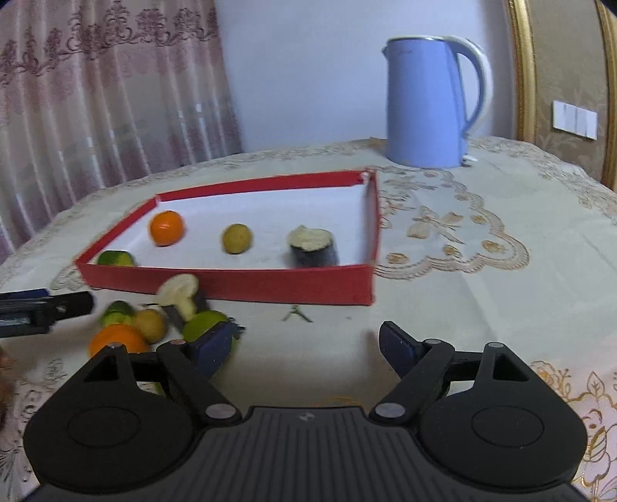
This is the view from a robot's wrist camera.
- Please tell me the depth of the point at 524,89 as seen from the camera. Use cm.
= 56.1
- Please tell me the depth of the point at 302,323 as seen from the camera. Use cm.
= 19.4
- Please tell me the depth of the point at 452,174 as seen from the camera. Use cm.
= 40.1
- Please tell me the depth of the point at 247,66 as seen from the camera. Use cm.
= 110.6
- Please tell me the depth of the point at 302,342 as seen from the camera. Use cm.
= 18.0
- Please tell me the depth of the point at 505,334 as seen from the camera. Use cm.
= 15.1
